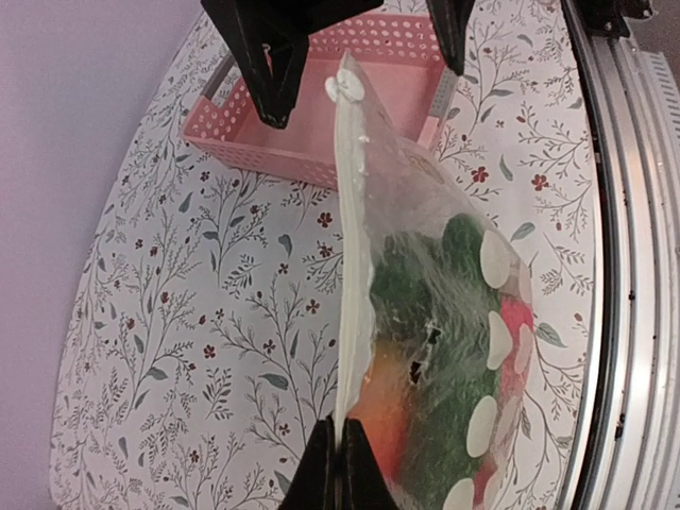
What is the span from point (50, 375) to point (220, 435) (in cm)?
37.7

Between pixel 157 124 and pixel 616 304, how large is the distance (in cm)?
69.7

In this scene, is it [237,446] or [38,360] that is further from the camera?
[38,360]

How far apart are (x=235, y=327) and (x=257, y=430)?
4.51 inches

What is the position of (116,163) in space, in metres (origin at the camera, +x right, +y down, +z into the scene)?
(-0.404, -0.160, 0.569)

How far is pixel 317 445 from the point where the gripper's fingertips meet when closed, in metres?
0.018

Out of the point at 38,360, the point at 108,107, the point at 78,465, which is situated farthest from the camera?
the point at 108,107

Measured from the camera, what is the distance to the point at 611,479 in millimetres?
212

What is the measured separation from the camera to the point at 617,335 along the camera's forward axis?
0.826ft

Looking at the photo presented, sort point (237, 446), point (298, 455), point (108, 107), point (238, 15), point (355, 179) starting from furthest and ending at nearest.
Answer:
point (108, 107), point (237, 446), point (298, 455), point (238, 15), point (355, 179)

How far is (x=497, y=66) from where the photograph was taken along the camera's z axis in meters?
0.374

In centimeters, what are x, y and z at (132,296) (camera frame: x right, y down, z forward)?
(-28.7, 6.6, 45.2)

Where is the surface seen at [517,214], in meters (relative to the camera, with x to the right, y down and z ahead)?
(0.174, -0.035, 0.318)

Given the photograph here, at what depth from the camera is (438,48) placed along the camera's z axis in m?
0.366

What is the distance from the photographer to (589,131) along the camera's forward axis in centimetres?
31.4

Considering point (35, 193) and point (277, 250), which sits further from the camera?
point (35, 193)

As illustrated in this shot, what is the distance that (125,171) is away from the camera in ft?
1.803

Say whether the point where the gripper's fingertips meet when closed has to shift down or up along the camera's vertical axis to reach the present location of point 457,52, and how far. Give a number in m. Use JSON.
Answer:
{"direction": "up", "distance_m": 0.120}

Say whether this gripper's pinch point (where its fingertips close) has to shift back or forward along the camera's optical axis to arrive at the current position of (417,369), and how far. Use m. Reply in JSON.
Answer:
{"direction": "forward", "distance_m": 0.019}

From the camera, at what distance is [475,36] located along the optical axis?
399 millimetres

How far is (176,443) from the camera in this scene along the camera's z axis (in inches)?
14.24

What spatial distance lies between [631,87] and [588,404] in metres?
0.362

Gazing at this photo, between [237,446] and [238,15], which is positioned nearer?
[238,15]

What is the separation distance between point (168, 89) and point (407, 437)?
0.689 meters

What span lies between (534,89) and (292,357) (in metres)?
0.401

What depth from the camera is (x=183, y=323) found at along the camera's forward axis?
408mm

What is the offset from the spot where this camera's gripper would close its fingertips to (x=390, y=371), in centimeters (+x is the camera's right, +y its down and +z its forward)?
(1.6, -1.6, 0.9)
